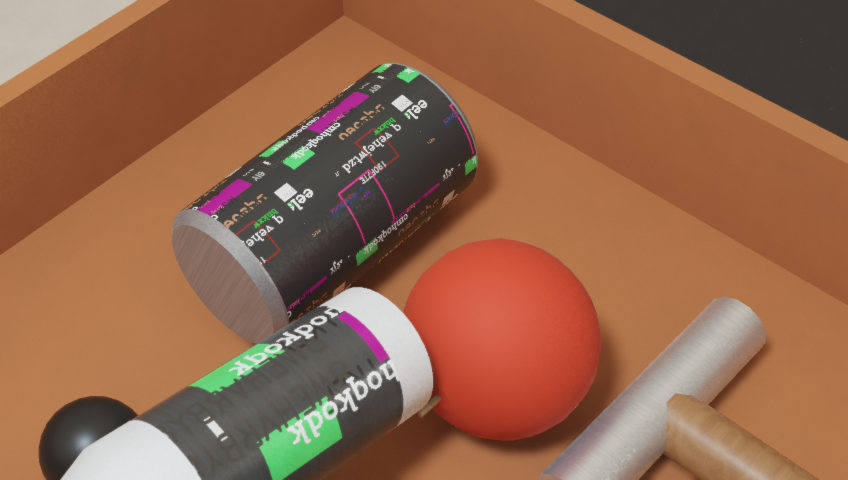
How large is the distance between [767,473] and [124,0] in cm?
137.1

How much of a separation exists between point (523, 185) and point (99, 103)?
0.629ft

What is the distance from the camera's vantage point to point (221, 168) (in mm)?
609

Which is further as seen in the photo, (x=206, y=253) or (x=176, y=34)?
(x=176, y=34)

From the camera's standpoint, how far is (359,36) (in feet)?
2.196

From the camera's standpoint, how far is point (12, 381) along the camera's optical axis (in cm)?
53.1

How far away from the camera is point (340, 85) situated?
0.645m

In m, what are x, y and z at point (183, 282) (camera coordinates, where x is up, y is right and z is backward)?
(-0.018, -0.103, -0.564)

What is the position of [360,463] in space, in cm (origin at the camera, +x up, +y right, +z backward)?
(-8.5, -2.4, -50.3)

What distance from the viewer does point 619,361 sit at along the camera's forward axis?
533mm

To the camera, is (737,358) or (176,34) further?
(176,34)

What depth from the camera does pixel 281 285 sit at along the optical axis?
1.633 ft

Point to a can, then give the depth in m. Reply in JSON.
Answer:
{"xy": [325, 201], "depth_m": 0.511}

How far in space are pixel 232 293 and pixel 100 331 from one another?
69mm

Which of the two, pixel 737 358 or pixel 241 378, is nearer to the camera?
pixel 241 378

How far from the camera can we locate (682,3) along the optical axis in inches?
33.63

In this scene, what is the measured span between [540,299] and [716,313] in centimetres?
9.2

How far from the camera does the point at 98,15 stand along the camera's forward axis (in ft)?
5.456
